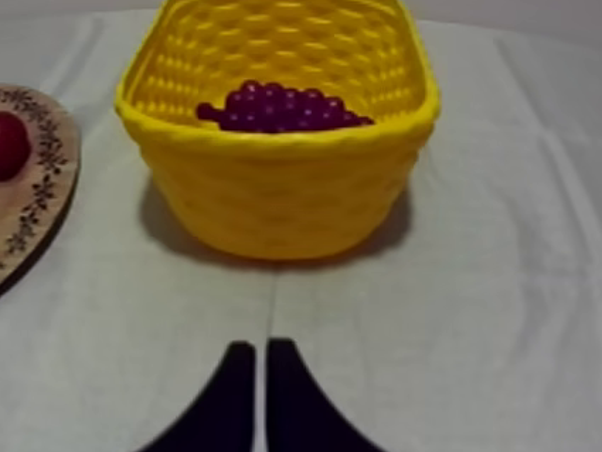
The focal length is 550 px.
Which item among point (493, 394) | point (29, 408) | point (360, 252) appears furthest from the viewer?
point (360, 252)

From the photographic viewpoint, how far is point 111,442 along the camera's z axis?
0.813 ft

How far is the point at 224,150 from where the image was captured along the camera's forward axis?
0.848 ft

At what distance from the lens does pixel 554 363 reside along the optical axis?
29.2 cm

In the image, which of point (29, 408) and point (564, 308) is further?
point (564, 308)

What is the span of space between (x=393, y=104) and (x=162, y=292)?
0.676 ft

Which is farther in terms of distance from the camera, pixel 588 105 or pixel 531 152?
pixel 588 105

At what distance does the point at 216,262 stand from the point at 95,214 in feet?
0.317

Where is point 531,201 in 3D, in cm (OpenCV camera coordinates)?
(17.4, -1.8, 39.1)

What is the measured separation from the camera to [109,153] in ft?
1.335

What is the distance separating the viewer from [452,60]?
0.539 m

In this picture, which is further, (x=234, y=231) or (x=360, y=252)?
(x=360, y=252)

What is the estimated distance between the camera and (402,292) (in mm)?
326

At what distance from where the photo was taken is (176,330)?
0.299m

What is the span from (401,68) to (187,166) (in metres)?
0.187

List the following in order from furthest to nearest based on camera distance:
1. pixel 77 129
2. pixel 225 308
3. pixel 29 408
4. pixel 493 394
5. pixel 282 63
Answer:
pixel 282 63, pixel 77 129, pixel 225 308, pixel 493 394, pixel 29 408

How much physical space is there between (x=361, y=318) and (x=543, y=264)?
0.446 feet

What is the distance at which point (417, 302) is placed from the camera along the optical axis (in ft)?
1.052

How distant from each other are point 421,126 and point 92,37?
0.432m

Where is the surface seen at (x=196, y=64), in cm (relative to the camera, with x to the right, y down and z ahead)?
(-8.3, -12.9, 42.1)

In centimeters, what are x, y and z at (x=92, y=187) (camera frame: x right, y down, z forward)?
(-15.0, -2.8, 37.9)

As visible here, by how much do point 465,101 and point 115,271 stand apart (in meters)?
0.339

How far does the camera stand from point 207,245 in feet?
1.132
